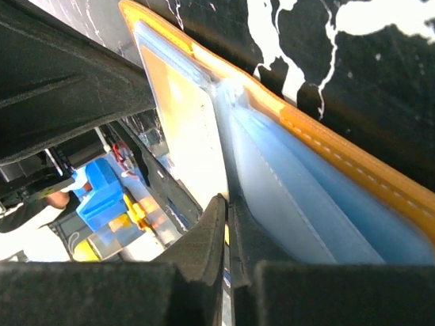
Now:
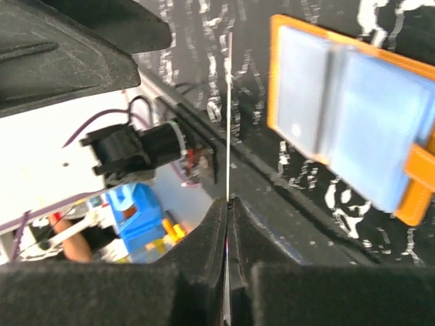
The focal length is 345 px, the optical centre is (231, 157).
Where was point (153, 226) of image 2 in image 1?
[114, 201]
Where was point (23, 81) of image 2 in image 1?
moved
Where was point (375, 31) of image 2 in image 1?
[284, 65]
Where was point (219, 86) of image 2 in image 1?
hidden
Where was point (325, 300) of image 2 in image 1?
on the gripper
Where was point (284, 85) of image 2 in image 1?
[166, 116]
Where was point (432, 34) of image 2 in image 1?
[417, 113]
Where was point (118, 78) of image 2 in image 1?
moved
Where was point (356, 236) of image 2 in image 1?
hidden
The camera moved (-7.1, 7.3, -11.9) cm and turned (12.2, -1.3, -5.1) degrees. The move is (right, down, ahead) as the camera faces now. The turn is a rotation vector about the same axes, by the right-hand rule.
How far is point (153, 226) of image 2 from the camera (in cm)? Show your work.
In image 1: (114, 201)
Lens distortion: small
Without the rotation = (114, 201) rotated by (-12.2, 1.3, 5.1) degrees = (110, 267)
Disparity in x = 110 − 153 = -43 px
Pixels from centre = 110 − 231 = -121 px
Depth = (focal length × move right − pixels from centre × move ahead) ÷ disparity = (345 × (-7.1) − (-121) × (-11.9)) ÷ (-43) = (-2449.5 − 1439.9) ÷ (-43) = -3889.4 ÷ (-43) = 90.5 cm
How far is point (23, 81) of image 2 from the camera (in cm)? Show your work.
In image 1: it moved, so can't triangulate
Estimated depth ≈ 15.1 cm
